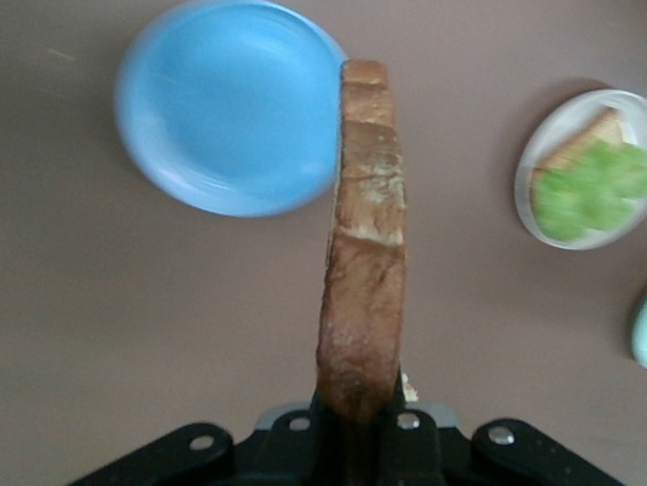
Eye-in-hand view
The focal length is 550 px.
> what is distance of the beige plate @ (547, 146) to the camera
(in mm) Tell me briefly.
Measured from the camera, the beige plate @ (547, 146) is 629 mm away.
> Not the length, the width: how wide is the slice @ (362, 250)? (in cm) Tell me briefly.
Side to side, the width of the slice @ (362, 250) is about 1.8 cm.
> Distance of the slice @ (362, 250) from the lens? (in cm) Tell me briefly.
The distance between the lens and the slice @ (362, 250) is 13.1 cm.
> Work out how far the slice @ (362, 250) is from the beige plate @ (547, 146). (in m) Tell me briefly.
The Euclidean distance from the slice @ (362, 250) to the beige plate @ (547, 146) measures 0.531 m.
